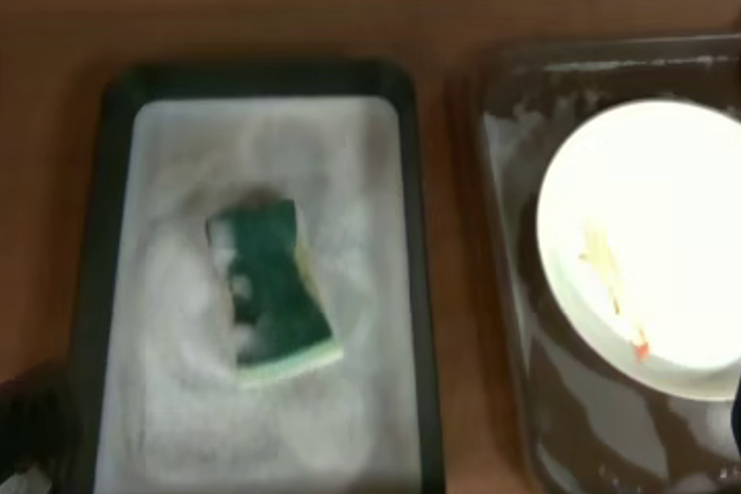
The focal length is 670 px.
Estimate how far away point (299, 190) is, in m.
0.421
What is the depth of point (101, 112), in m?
0.399
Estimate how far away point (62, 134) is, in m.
0.429
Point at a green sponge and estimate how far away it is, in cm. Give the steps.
Pixel: (289, 344)
Edge pixels: (241, 207), (293, 374)
Size in pixels = sqrt((293 - 241)^2 + (374 - 207)^2) = 175 px
Real size: about 9.6 cm
Distance = focal length * real size / size in pixels = 670 * 9.6 / 175 = 36.8 cm
